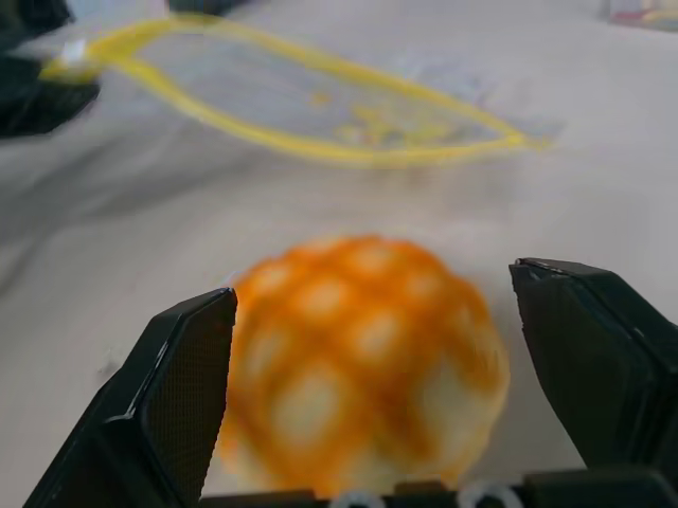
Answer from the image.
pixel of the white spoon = not found
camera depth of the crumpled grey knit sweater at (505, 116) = not found
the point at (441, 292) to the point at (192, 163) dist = 16.7 cm
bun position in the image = (360, 360)
